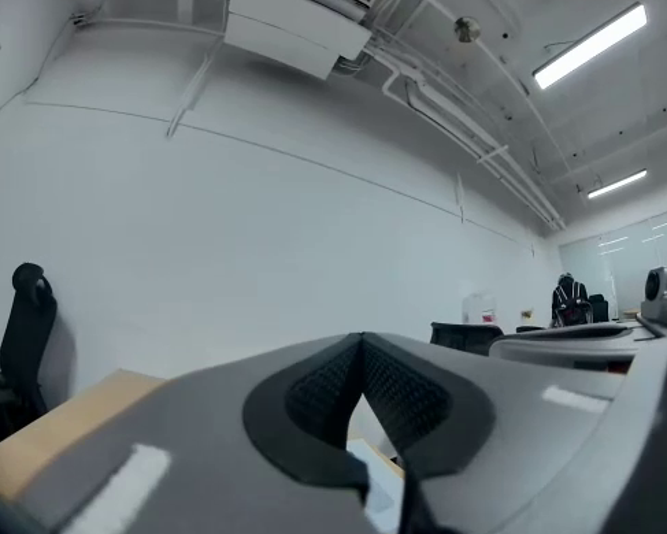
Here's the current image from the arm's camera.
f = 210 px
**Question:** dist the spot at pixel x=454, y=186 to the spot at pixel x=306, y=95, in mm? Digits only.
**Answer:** 1810

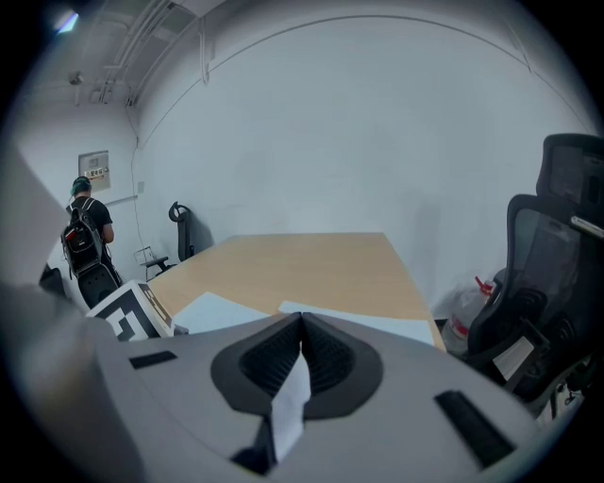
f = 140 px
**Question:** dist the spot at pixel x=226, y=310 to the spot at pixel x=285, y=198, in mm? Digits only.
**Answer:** 644

